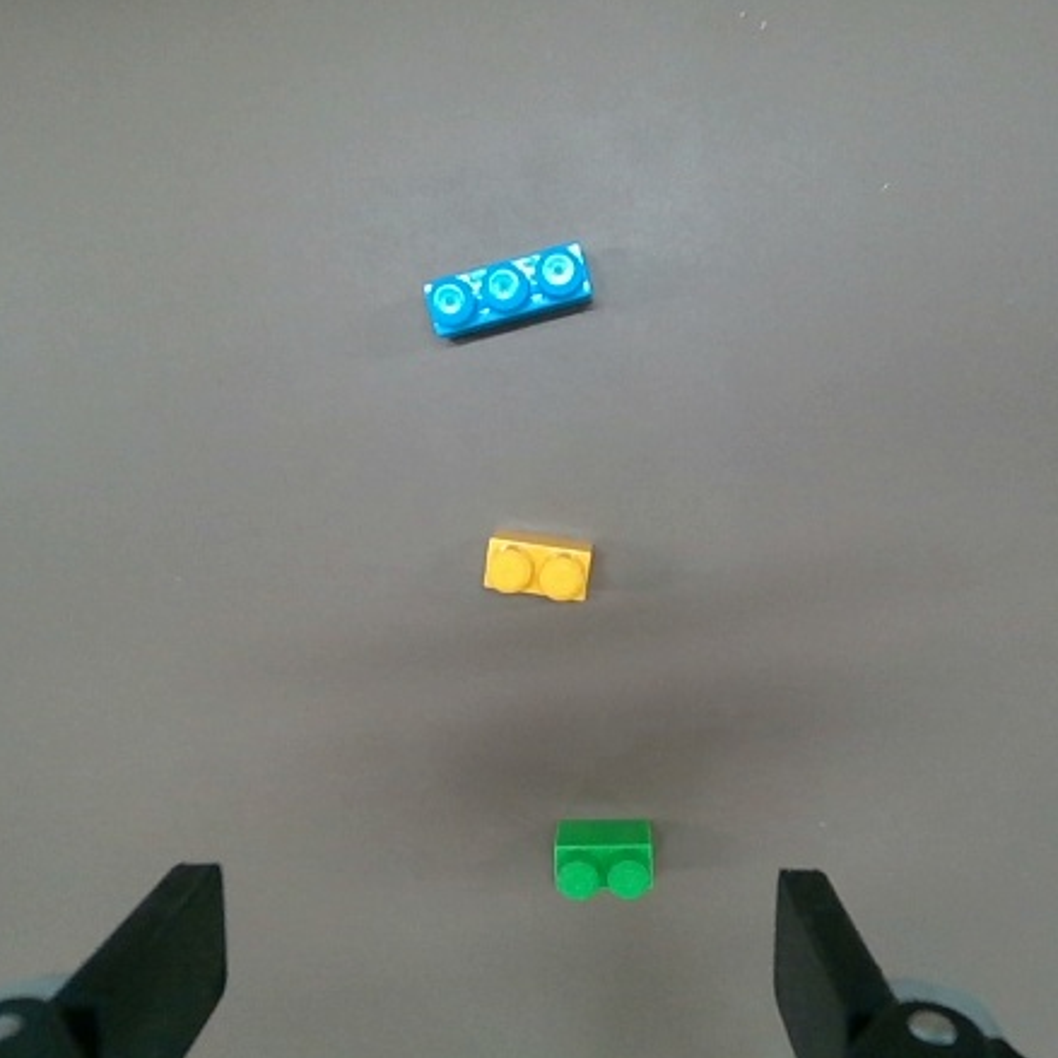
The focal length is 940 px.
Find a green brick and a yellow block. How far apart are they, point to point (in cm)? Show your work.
Green brick: at (606, 859), depth ≈ 59.5 cm
Yellow block: at (538, 567), depth ≈ 56.4 cm
Gap across the image ≈ 19.2 cm
Depth gap = 59.5 − 56.4 = 3.1 cm
Straight-line distance = √(gap across the image² + depth gap²) = √(19.2² + 3.1²) = 19.4 cm
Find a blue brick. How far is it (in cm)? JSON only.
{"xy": [507, 292], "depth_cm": 53.4}
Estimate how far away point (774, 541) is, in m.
0.60
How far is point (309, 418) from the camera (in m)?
0.59
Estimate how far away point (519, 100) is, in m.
0.56
